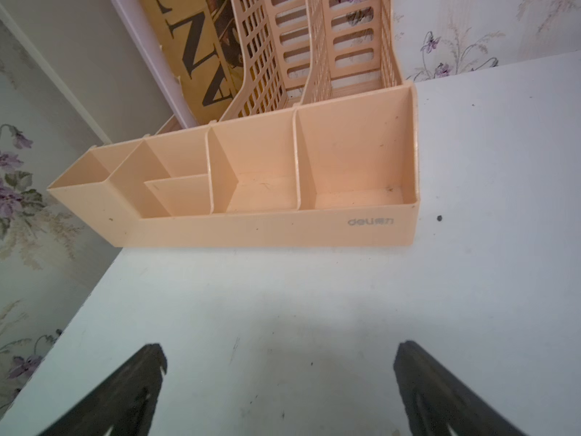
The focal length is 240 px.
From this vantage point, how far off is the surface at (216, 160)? 0.218 meters or so.
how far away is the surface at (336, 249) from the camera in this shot 0.211 meters from the camera.
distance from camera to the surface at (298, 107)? The surface at (298, 107) sits about 0.190 meters away.
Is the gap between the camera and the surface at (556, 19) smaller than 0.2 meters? Nope
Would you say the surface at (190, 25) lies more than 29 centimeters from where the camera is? Nope
